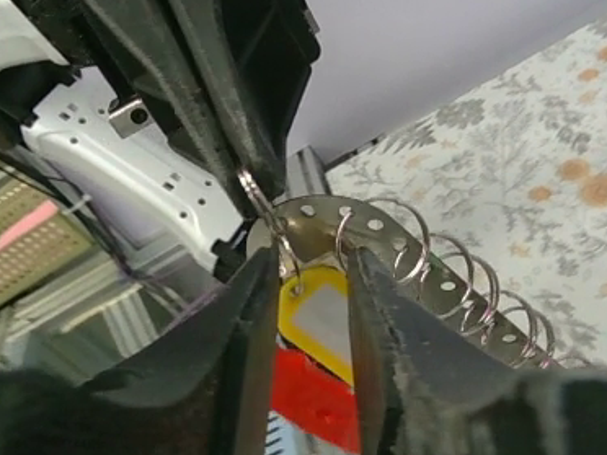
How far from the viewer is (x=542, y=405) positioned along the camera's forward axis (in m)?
0.034

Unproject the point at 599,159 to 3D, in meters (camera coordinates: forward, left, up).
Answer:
(0.584, -0.276, 0.064)

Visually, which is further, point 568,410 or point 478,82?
point 478,82

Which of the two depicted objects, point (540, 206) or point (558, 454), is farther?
point (540, 206)

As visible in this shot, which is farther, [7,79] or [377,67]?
[377,67]

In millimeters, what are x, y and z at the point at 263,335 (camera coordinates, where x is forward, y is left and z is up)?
(110, 7, -18)

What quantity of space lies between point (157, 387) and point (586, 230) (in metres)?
0.534

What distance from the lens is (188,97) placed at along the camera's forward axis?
0.521ft

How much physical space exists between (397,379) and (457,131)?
2.206 feet

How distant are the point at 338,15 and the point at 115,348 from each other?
48.5 cm

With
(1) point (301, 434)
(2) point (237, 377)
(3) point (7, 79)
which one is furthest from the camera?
(1) point (301, 434)

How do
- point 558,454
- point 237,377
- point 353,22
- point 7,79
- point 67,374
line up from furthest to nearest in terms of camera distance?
point 67,374 > point 353,22 > point 7,79 > point 237,377 > point 558,454

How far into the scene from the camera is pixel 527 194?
23.63 inches

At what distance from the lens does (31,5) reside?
1.056 ft

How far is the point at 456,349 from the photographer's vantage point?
0.089 m

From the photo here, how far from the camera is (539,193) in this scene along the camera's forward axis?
0.595 m

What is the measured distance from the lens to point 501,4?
0.769 meters

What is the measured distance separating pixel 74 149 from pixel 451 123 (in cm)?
42.2

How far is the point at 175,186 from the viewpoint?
1.712 ft

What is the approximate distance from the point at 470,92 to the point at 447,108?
35 mm

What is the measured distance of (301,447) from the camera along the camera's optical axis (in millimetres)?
546

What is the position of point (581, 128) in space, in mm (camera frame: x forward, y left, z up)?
(620, -276, 99)

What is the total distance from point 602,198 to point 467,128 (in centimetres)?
19.8
